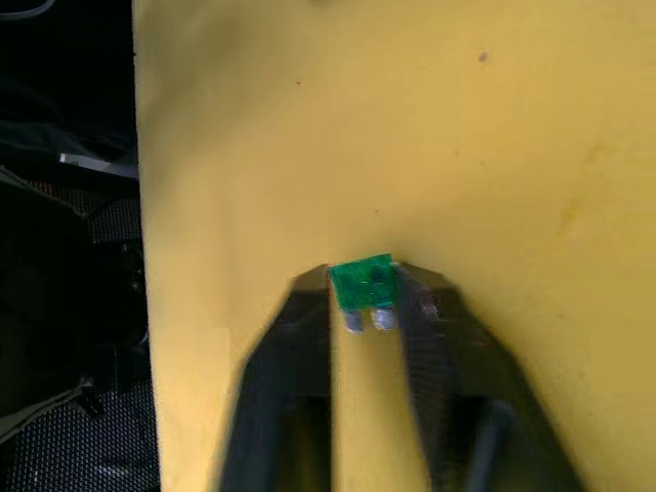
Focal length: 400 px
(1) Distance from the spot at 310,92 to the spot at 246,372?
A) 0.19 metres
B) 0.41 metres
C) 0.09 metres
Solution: C
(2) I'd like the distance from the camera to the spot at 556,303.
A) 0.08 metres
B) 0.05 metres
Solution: A
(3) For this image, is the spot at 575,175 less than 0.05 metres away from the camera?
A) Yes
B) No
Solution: B
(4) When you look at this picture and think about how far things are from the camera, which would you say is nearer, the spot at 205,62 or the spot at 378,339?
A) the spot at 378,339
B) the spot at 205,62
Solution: A
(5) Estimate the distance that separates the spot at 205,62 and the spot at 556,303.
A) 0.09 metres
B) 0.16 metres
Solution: B
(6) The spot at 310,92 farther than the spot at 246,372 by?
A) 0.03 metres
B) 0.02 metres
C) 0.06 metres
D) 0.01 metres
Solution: C
